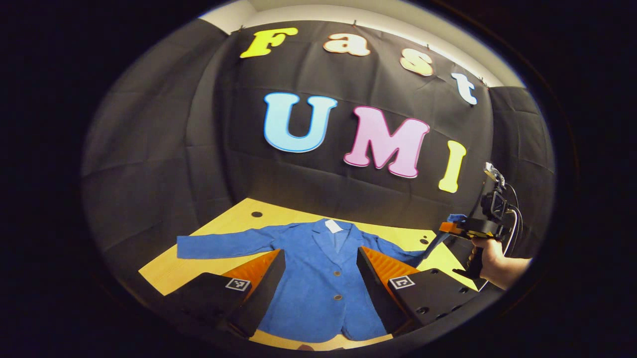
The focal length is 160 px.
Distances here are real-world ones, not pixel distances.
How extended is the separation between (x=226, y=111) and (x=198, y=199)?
57.7 cm

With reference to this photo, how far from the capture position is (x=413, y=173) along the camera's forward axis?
63.4 centimetres

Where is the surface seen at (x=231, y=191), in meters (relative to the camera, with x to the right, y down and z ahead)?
(-0.476, 0.046, 0.782)

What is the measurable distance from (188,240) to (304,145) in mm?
629

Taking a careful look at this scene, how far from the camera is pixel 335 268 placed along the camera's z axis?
1.268 ft

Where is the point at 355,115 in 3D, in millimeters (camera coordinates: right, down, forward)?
(162, -342, 629)

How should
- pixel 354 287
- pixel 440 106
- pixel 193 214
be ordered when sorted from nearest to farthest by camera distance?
1. pixel 354 287
2. pixel 440 106
3. pixel 193 214

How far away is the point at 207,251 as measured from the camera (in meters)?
0.341

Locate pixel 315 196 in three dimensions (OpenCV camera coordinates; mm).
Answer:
(-12, 68, 773)

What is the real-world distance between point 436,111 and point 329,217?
0.821 metres

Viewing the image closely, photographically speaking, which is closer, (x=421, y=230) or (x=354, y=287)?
(x=354, y=287)

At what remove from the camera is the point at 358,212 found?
748 millimetres

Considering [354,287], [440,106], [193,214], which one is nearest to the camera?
[354,287]

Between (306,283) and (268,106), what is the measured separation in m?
0.782

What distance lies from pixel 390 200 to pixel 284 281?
59.9 centimetres

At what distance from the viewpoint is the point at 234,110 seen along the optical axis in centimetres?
63.8

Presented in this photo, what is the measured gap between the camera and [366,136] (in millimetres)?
636

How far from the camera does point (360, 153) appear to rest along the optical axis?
26.14 inches

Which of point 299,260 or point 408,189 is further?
point 408,189

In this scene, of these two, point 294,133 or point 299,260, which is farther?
point 294,133

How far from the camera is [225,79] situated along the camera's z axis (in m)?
0.569

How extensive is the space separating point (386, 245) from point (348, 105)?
681mm

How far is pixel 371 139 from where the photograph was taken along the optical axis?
636 mm
